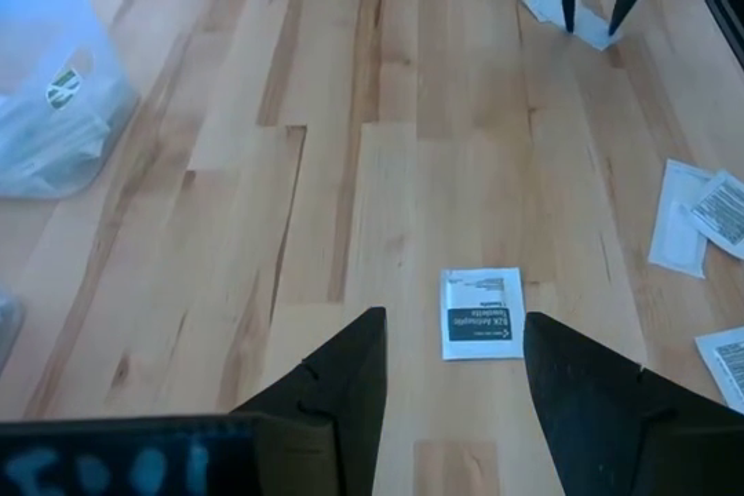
> What's the distance between the gripper's fingertips and the white printed packet at column 736, row 218?
A: 507 mm
B: 274 mm
C: 938 mm
B
